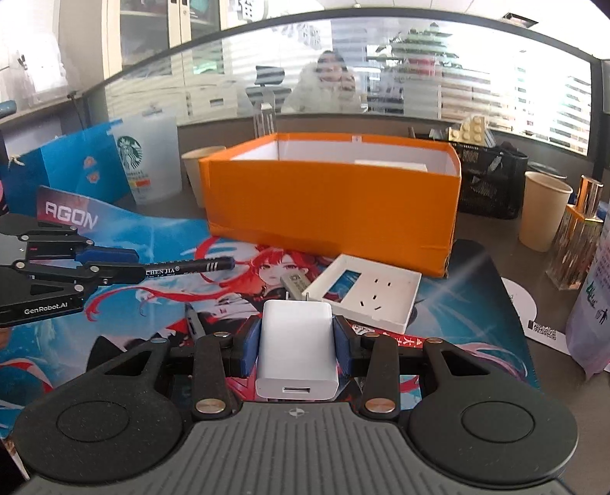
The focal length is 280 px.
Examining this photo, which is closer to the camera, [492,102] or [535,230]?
[535,230]

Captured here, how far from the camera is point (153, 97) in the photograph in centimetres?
63.5

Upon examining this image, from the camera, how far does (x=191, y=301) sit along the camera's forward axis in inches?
10.05

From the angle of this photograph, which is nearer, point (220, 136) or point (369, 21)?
point (369, 21)

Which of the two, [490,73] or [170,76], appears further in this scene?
[170,76]

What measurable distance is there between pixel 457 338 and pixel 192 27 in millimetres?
1551

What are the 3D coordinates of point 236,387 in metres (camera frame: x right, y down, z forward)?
(-0.045, 0.093, 0.172)

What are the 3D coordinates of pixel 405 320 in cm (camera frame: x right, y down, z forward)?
(7.5, 5.4, 20.1)

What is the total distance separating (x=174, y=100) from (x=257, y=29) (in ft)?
0.955

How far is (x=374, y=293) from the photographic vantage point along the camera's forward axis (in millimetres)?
241

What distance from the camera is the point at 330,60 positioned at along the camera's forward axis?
0.466 meters

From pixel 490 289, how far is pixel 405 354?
0.720 feet

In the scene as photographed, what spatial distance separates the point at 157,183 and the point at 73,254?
1.203 ft

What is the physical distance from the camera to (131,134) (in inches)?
17.16

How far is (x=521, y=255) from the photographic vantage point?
0.291m

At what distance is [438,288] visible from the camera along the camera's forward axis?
0.823ft

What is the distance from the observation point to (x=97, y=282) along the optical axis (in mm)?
173

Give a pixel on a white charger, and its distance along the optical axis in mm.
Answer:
(296, 345), 119 mm
